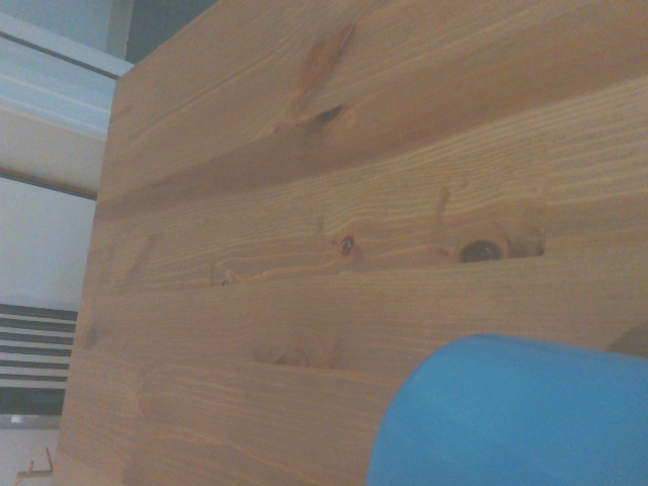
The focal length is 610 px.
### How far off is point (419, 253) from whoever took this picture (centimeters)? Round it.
26 centimeters

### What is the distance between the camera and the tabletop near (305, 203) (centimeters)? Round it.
33 centimeters

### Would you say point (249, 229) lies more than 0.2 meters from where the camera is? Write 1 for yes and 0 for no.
1

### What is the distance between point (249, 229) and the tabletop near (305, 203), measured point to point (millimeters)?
50 millimeters

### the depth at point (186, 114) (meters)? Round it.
0.46 meters

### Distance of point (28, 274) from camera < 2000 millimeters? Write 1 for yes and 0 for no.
1

